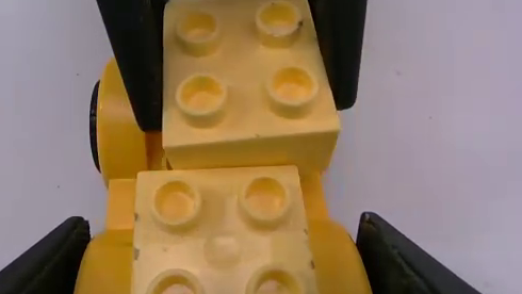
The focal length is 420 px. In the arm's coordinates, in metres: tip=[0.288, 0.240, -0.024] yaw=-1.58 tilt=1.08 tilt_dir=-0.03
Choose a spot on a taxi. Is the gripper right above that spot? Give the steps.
Taxi: at (340, 289)
Spot straight below the gripper: (221, 239)
Offset right in the image ≈ 0.020 m
Offset up in the image ≈ -0.014 m
Image right, in the arm's axes = (cos(yaw), sin(yaw)) = (cos(-1.58), sin(-1.58)) = (-0.009, -1.000)
Image up, in the arm's axes = (-sin(yaw), cos(yaw)) = (1.000, -0.009)
Move = offset right × image right + offset up × image up = 0.020 × (-0.009, -1.000) + (-0.014) × (1.000, -0.009) = (-0.014, -0.020) m
Target = tip + move = (0.288, 0.240) + (-0.014, -0.020) = (0.274, 0.220) m
Length of the move = √((-0.014)² + (-0.020)²) = 0.024 m
Lined up (within 0.02 m)? 0.024 ≥ 0.02, so no
